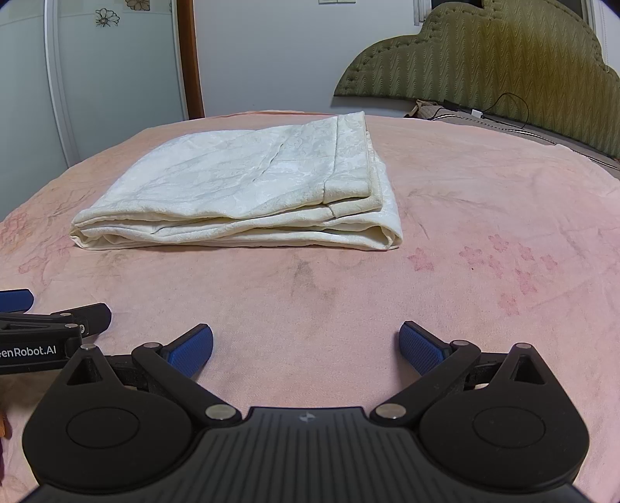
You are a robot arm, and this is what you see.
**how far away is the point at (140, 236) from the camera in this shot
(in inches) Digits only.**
7.7

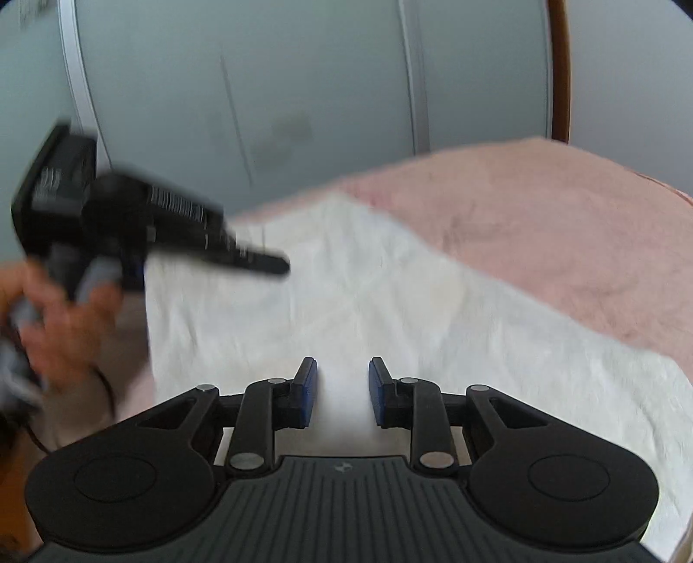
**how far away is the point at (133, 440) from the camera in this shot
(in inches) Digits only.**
2.1

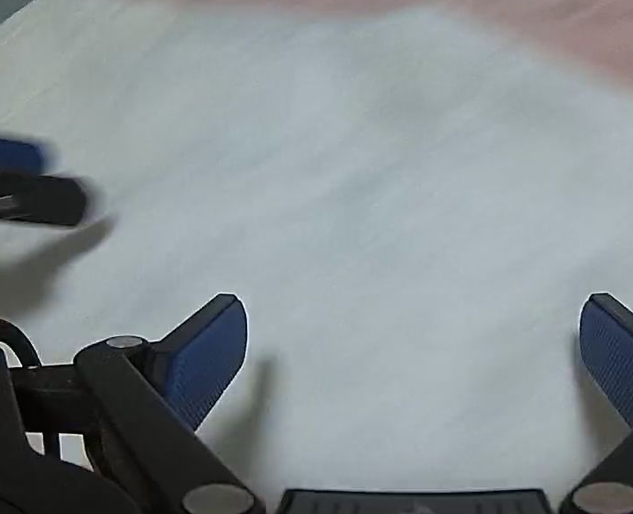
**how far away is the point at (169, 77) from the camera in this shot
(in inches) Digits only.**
12.0

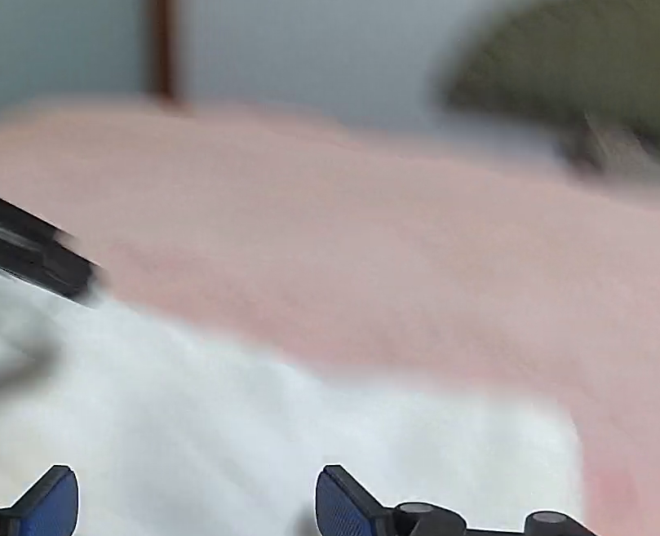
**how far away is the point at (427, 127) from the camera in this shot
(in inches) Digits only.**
60.0

